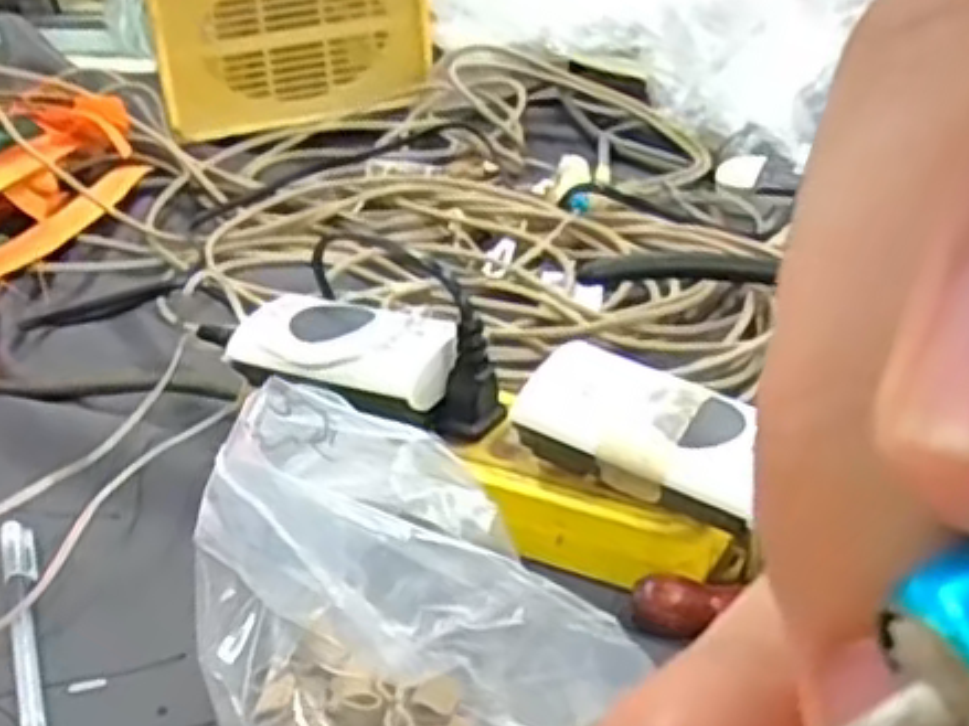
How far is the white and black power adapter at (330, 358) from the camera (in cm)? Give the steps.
Edge pixels: (233, 330), (447, 387)
Real size ≈ 8.7 cm
Apparent size = √((447 − 233)² + (387 − 330)²) = 221 px
Focal length ≈ 1230 px
Depth = focal length × real size ÷ apparent size = 1230 × 8.7 ÷ 221 = 48.4 cm
